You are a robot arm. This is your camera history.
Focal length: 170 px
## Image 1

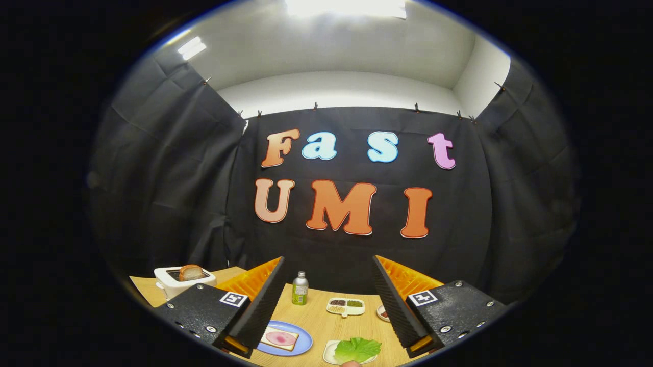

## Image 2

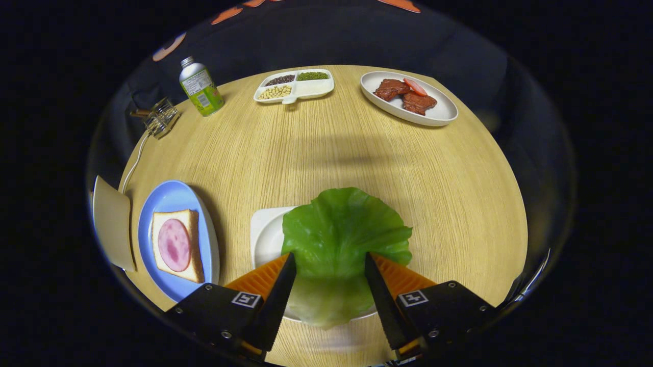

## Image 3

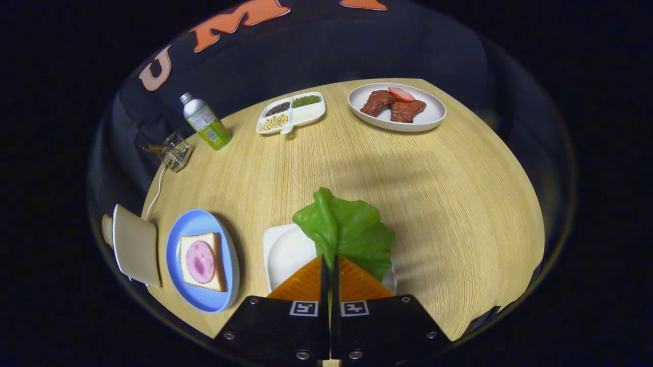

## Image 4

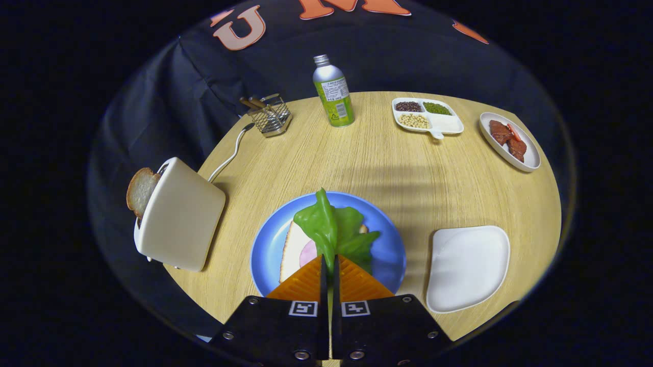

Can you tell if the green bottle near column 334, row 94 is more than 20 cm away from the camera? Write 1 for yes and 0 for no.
1
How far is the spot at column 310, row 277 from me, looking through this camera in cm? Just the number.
10.3
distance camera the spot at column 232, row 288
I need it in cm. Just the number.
21.2
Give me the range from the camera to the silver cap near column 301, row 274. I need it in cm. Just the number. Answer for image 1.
57.4
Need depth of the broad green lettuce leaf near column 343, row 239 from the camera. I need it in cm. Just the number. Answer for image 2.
13.7
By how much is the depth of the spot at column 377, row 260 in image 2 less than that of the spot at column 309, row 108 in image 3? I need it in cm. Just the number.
20.3
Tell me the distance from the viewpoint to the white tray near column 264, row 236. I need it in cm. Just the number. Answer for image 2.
15.8
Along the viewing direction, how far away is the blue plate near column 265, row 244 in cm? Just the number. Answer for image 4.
22.6
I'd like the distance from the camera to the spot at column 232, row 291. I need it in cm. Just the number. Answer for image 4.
20.9
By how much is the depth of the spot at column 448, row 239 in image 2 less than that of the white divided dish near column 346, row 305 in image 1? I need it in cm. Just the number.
38.8
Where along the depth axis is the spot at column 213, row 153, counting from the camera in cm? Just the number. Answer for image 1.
107.1
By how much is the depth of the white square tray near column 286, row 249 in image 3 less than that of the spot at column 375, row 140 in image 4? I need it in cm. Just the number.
13.4
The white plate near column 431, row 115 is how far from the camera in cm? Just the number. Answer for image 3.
25.7
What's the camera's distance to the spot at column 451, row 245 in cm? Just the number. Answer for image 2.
15.3
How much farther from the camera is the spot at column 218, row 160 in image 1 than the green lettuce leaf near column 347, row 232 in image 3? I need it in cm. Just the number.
98.0
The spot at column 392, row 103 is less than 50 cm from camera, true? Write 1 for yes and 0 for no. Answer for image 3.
1
